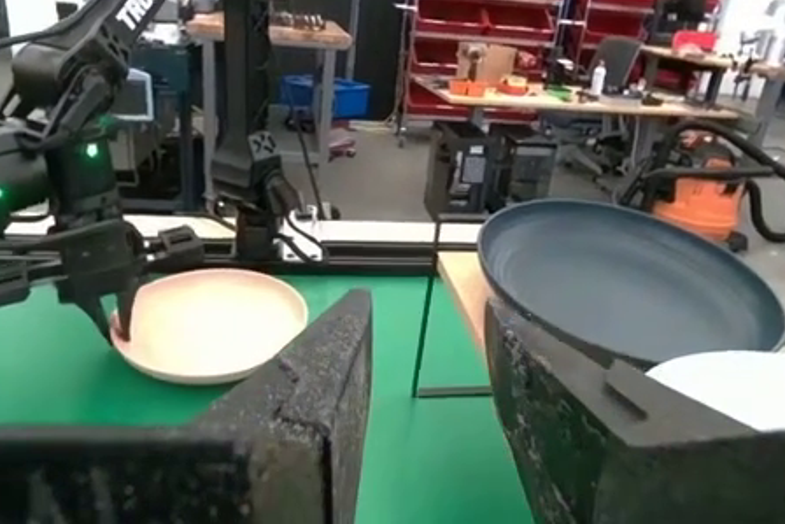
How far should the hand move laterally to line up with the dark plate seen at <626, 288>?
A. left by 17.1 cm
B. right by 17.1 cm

B.

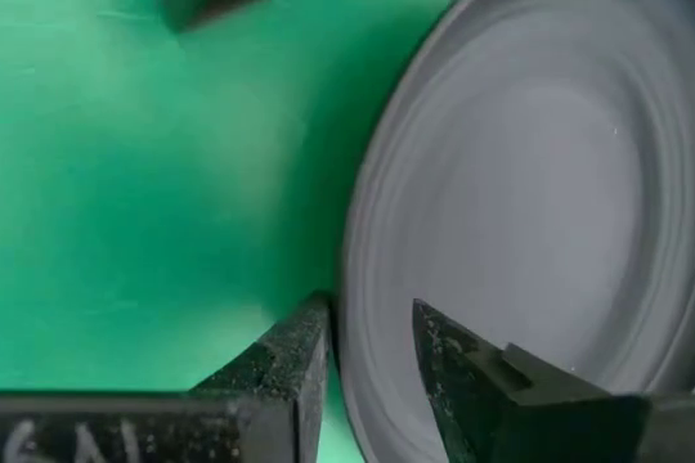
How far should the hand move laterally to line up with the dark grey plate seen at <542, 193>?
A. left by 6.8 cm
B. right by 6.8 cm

B.

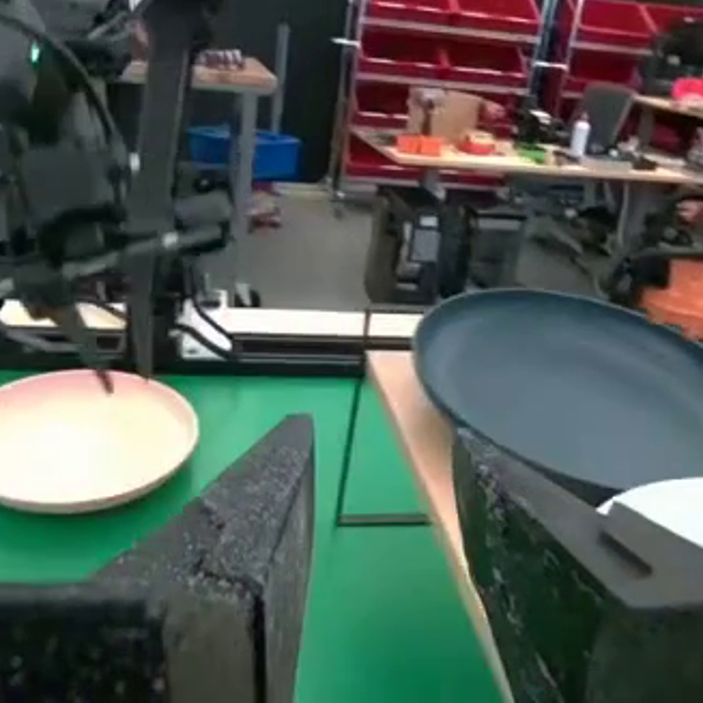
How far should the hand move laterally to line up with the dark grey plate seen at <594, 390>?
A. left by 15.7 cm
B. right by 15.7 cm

B.

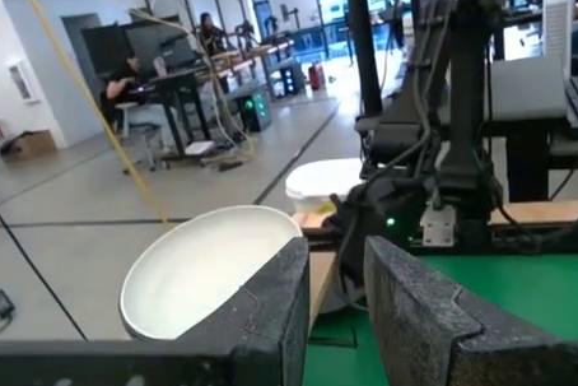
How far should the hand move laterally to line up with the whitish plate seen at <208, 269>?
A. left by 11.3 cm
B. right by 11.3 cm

A.

